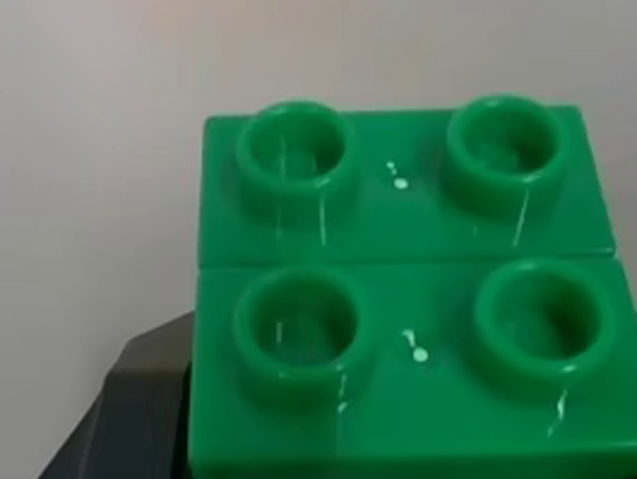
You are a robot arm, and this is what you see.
Depth reading at point (x=606, y=383)? Measure in centimetres. 6.8
how far away is point (x=546, y=357) from the camera in this shot
Measure in centimetres. 7.1
depth of point (x=176, y=422)
Measure in centimetres. 7.1
How far does the camera sit from point (x=133, y=436)? Measure in centimetres. 6.9
What is the depth value of point (x=236, y=126)? Measure in centimetres. 8.5
what is distance between point (x=606, y=383) and point (x=236, y=126)
Measure in centimetres. 3.8
